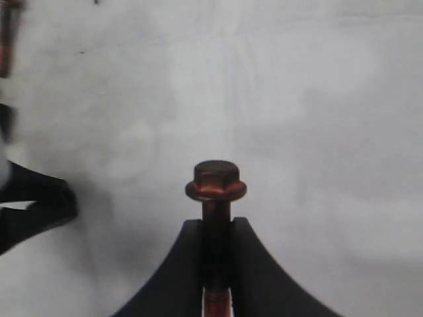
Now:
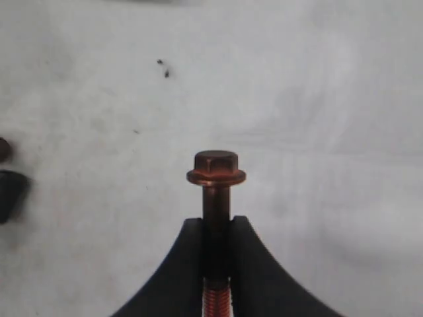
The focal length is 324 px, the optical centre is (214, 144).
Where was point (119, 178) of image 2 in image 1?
[73, 90]
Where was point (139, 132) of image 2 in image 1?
[85, 52]
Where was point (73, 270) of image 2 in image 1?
[48, 168]
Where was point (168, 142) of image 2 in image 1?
[105, 54]
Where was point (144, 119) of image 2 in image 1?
[85, 41]
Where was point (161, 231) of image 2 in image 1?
[110, 123]
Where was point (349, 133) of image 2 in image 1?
[242, 13]
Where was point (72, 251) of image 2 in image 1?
[45, 153]
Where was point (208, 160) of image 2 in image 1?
moved
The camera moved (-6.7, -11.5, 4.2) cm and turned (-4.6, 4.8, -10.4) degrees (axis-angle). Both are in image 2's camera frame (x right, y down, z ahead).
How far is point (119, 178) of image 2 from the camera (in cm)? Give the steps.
In image 1: (73, 90)
Lens distortion: small
Corrected for the turn = (73, 90) rotated by (4.6, -4.8, 10.4) degrees = (52, 31)
Parallax in y = 31 − 178 = -147 px
Pixels from centre = 31 − 144 = -113 px
Depth = (focal length × move down − pixels from centre × move ahead) / parallax = (324 × (-11.5) − (-113) × 4.2) / (-147) = (-3726 − (-474.6)) / (-147) = -3251.4 / (-147) = 22.1 cm
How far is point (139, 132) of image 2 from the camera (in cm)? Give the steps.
In image 1: (85, 52)
Lens distortion: small
Corrected for the turn = (85, 52) rotated by (4.6, -4.8, 10.4) degrees = (71, -7)
Parallax in y = -7 − 132 = -139 px
Pixels from centre = -7 − 144 = -151 px
Depth = (focal length × move down − pixels from centre × move ahead) / parallax = (324 × (-11.5) − (-151) × 4.2) / (-139) = (-3726 − (-634.2)) / (-139) = -3091.8 / (-139) = 22.2 cm
